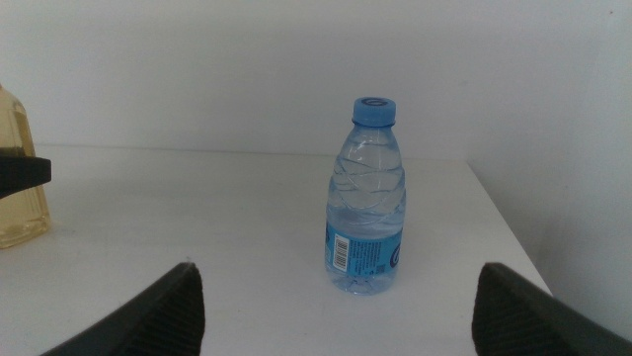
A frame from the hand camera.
Would the claim that the blue cap at <373, 109> is larger than the bottle at <367, 188> be incorrect for the real objects?
Yes

Would the blue cap at <373, 109> take up less room on the table than the bottle at <367, 188>?
Yes

